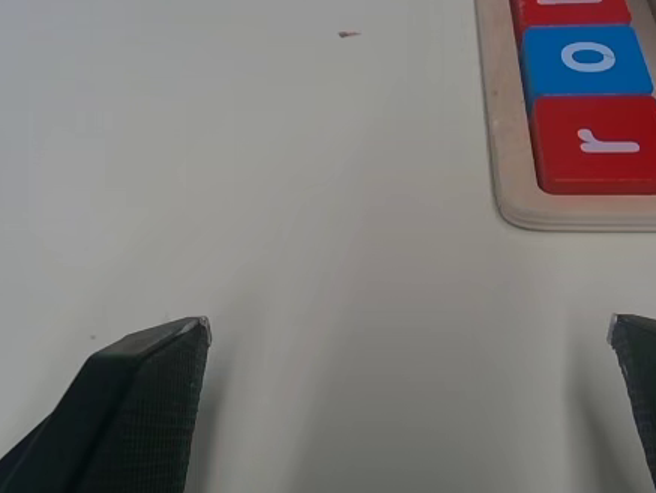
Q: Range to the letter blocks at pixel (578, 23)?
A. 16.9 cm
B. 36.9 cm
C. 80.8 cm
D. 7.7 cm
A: A.
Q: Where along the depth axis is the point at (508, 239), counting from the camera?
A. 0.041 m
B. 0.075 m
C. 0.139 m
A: C.
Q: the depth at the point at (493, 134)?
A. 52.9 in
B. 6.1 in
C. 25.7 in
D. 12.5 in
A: B.
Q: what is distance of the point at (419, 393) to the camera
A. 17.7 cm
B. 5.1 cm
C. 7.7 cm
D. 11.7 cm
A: D.
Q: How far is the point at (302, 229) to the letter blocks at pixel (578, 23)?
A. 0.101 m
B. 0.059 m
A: A.
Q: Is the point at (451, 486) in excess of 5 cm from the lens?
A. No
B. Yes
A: B.
